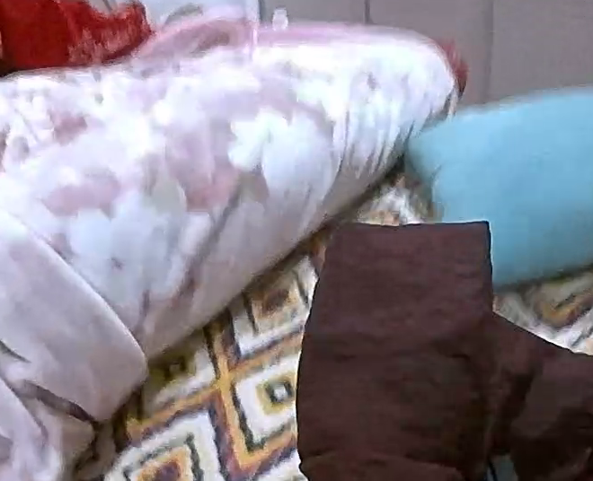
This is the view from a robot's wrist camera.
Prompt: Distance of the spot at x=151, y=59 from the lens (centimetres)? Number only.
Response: 90.1

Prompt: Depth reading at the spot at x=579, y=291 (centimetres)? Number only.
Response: 55.7

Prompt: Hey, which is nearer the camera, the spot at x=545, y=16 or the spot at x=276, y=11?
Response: spot at x=545, y=16

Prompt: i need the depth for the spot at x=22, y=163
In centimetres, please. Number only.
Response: 49.3

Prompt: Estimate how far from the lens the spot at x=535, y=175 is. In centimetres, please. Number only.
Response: 55.3

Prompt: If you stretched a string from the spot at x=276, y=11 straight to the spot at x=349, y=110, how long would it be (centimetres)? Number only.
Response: 144.0

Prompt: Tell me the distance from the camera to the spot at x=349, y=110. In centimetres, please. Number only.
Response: 72.1

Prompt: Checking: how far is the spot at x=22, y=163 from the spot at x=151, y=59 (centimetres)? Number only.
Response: 46.9

